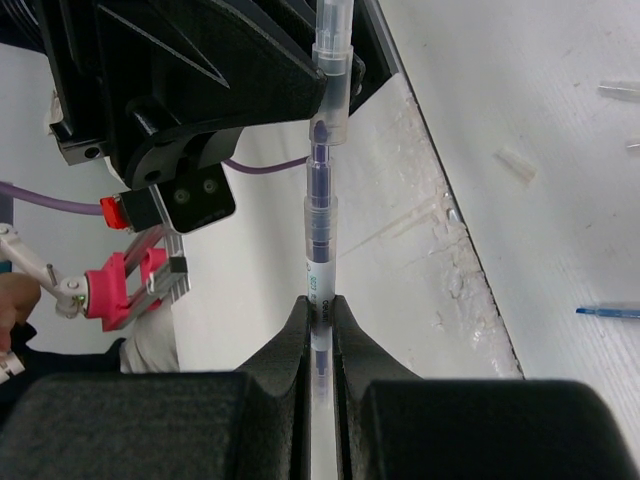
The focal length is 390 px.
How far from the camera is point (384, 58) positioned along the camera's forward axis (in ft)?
1.201

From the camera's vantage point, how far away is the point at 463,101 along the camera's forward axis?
12.39 inches

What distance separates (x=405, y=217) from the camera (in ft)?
1.147

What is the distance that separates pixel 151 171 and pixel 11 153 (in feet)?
7.706

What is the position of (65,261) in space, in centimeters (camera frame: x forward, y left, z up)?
(195.8, 132.0, -7.8)

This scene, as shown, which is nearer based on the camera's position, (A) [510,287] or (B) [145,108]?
(B) [145,108]

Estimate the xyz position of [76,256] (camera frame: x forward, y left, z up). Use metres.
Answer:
(1.990, 1.285, -0.053)

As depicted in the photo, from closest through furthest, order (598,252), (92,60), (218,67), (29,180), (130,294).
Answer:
(218,67), (92,60), (598,252), (130,294), (29,180)

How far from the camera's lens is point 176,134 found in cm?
13.7

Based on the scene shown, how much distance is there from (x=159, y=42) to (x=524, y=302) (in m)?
0.270

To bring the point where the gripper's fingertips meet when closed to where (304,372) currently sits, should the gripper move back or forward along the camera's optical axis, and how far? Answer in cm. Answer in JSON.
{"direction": "back", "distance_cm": 7.3}

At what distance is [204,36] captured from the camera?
0.105 metres

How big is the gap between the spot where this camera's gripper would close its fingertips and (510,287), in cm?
19.2

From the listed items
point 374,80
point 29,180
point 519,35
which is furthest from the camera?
point 29,180

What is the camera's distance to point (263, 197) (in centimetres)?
52.1

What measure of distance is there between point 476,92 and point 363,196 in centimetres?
13.6

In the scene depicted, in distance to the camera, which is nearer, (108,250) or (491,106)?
(491,106)

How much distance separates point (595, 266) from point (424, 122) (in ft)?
0.583

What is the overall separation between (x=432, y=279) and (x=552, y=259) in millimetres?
93

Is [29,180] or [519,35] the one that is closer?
[519,35]

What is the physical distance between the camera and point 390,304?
1.181 ft

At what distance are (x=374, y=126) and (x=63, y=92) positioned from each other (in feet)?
0.920

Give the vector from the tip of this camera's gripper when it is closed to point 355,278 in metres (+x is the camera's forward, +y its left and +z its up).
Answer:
(0.244, -0.029, -0.014)

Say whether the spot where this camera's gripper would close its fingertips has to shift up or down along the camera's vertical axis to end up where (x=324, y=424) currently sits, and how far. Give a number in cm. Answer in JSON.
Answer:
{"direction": "down", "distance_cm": 3.4}

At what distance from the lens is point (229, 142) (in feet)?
0.597

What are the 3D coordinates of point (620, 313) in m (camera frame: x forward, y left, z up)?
(0.235, -0.177, -0.041)

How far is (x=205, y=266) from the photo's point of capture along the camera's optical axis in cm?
64.4
